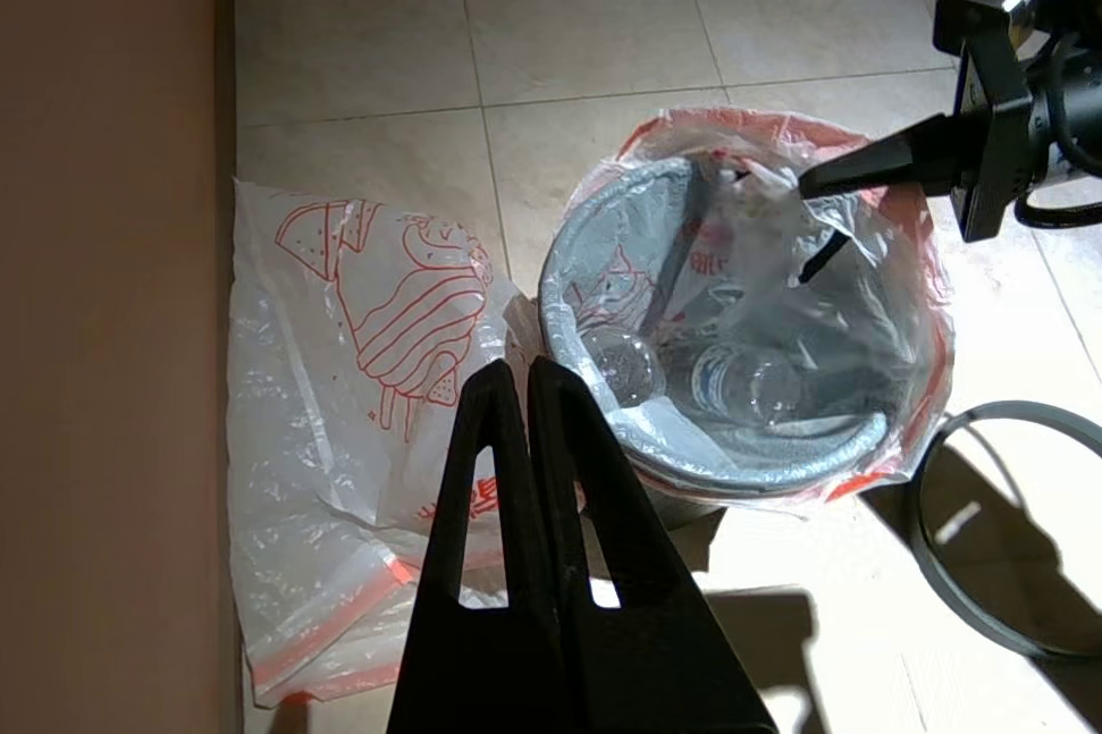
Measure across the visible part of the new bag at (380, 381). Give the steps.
Real span ≈ 42.0 cm
Endpoints: (365, 690), (389, 205)
Apparent span = √((389 - 365)² + (690 - 205)²) = 486 px
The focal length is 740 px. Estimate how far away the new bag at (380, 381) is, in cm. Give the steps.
Distance = focal length · real span / apparent span = 740 · 42.0 / 486 = 64.0 cm
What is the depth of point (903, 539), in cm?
73.1
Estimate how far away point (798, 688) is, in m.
0.685
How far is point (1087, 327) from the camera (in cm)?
80.9
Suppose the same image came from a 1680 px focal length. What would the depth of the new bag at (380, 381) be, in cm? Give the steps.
Distance = focal length · real span / apparent span = 1680 · 42.0 / 486 = 145.2 cm
